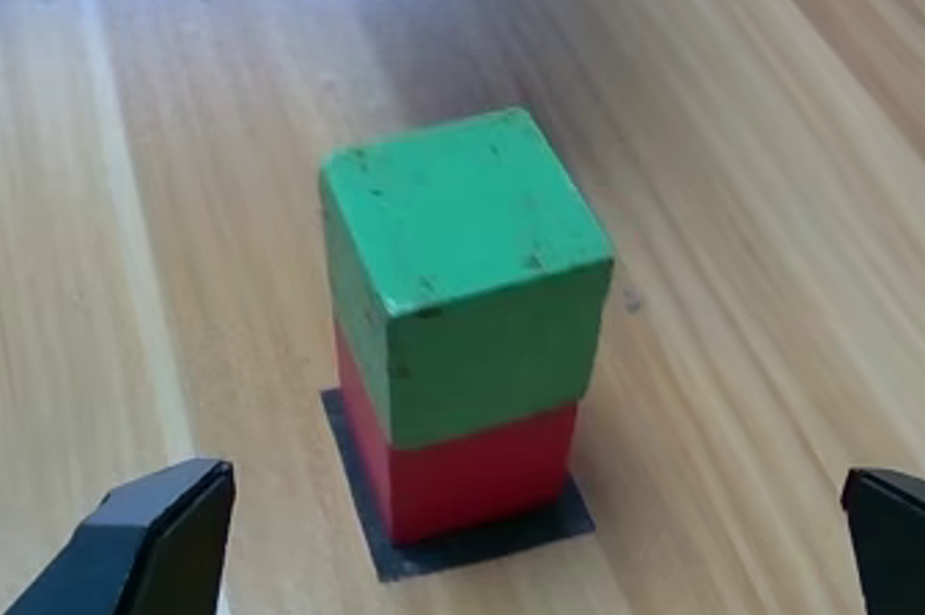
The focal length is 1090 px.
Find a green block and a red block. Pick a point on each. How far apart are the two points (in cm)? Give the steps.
Green block: at (467, 245), depth ~ 17.8 cm
Red block: at (503, 470), depth ~ 22.4 cm
Offset in the image plane ~ 3.9 cm
Depth offset = 22.4 - 17.8 = 4.6 cm
Distance = sqrt(offset in the image plane**2 + depth offset**2) = sqrt(3.9**2 + 4.6**2) = 6.0 cm
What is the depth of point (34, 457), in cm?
24.6
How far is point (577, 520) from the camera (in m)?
0.241
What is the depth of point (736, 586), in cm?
23.3
